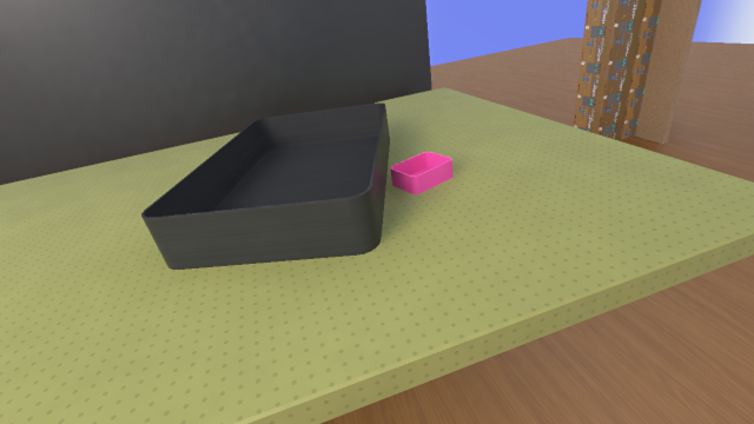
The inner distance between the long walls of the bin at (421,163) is 4.7 cm.
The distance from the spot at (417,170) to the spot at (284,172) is 21.4 cm.
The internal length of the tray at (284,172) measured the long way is 35.5 cm.
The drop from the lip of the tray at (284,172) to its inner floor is 6.0 cm.
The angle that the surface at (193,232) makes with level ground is 90 degrees.
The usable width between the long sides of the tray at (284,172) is 23.0 cm.
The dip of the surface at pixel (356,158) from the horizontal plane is 0 degrees.
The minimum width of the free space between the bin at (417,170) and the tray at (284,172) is 0.9 cm.
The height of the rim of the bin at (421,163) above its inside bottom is 2.2 cm.
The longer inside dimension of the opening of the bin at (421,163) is 6.6 cm.
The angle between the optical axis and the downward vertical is 61 degrees.
